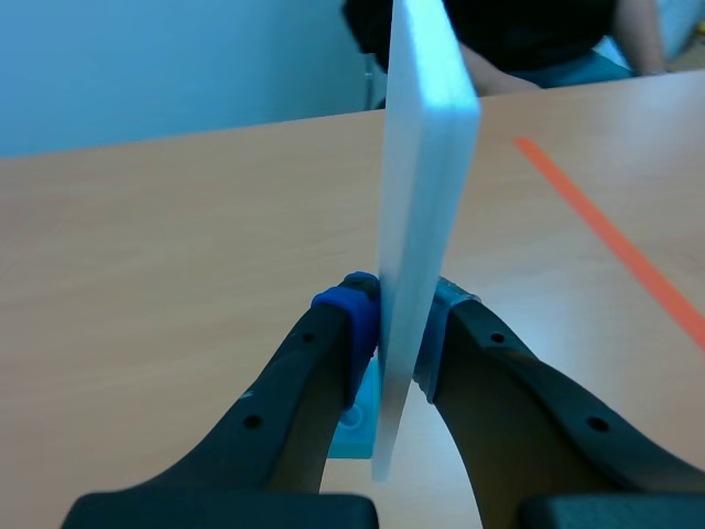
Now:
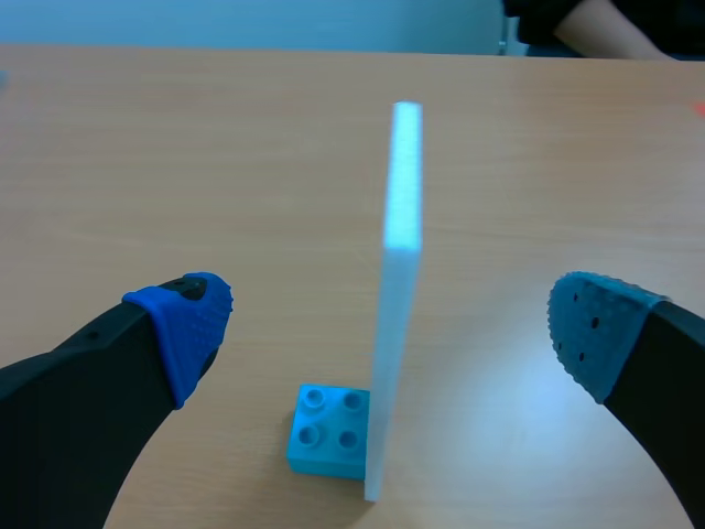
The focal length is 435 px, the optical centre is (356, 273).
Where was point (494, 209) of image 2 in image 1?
hidden
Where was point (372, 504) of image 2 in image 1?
out of view
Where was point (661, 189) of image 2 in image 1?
[511, 234]
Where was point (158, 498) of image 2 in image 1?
out of view
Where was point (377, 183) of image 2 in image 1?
[242, 276]
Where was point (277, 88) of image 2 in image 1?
[145, 182]
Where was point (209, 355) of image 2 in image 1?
on the gripper
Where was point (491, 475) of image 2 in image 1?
out of view
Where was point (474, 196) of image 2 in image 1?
[336, 274]
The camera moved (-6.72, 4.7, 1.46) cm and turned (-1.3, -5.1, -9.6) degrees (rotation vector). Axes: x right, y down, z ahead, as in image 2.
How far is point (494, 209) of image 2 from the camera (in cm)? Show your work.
Match in image 1: hidden, so can't triangulate
Depth by eye ~ 29.2 cm
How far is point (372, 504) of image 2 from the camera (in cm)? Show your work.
Match in image 1: out of view, so can't triangulate
Depth by eye ~ 17.2 cm
